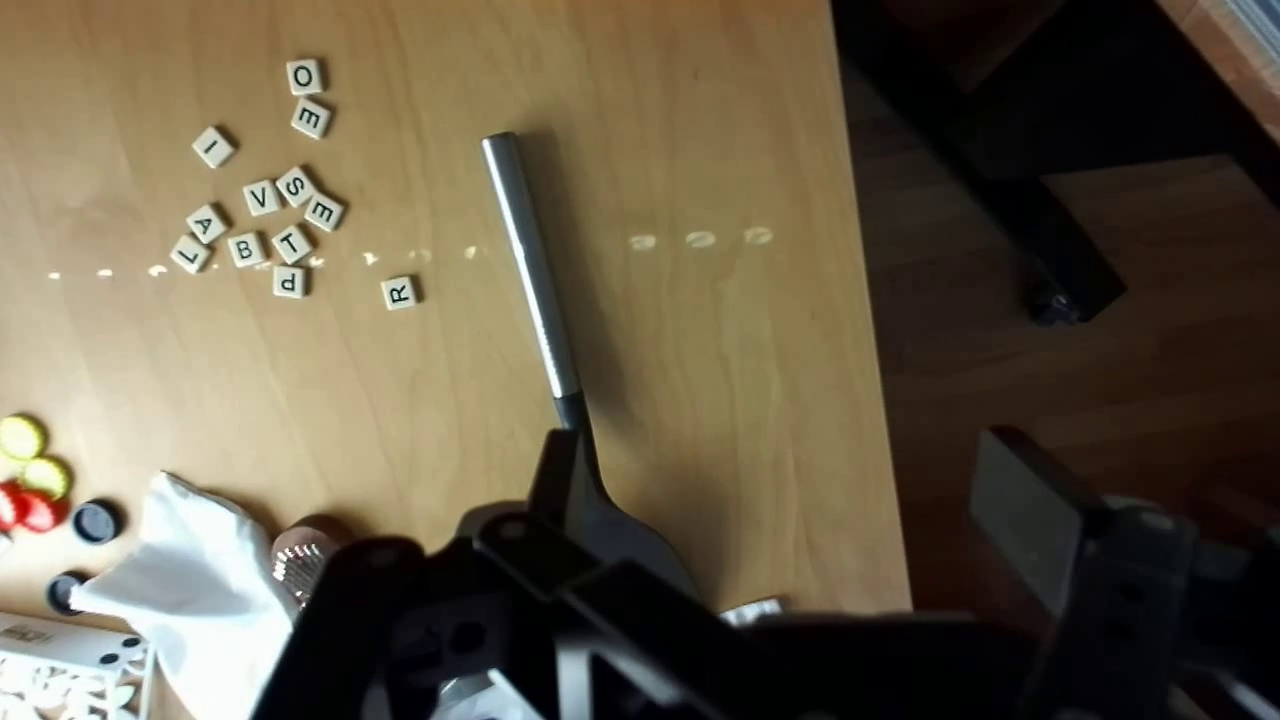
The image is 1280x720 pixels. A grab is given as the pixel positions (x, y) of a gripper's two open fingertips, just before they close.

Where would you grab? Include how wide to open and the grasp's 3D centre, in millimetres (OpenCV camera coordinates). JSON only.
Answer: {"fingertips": [[511, 287], [571, 272]], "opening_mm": 39, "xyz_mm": [-63, -52, 449]}

